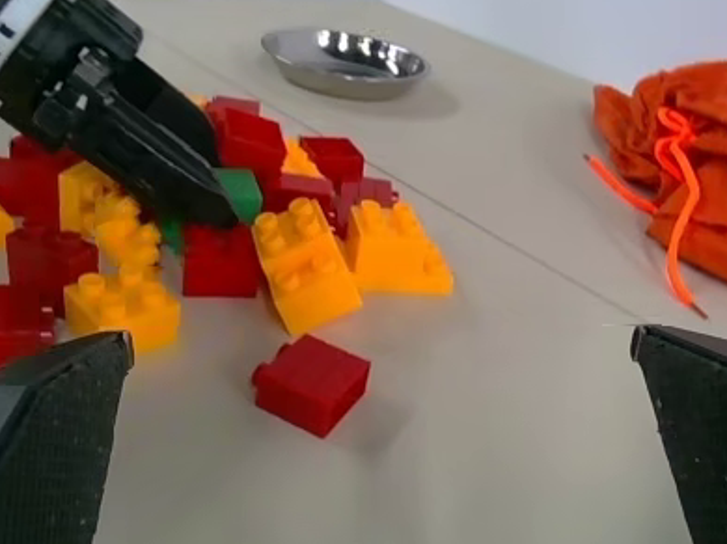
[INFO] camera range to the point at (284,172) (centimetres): 35.9
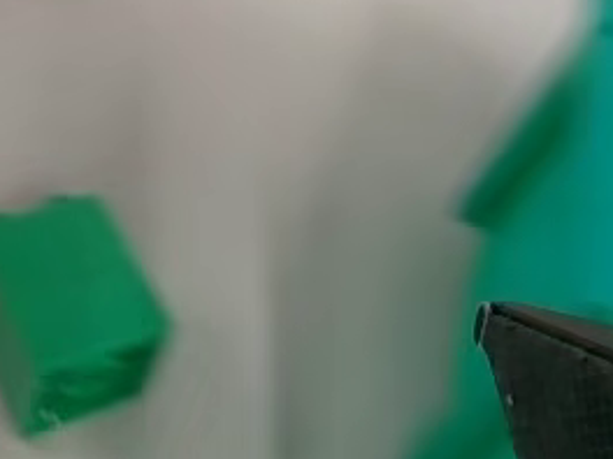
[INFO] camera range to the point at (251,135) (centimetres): 27.6
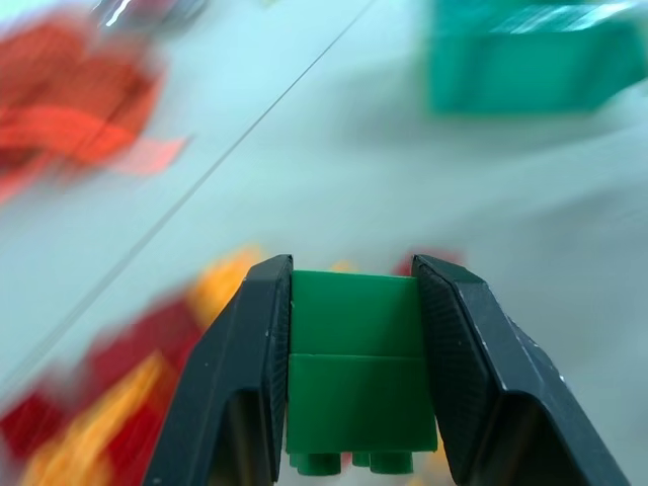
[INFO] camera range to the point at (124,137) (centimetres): 32.3
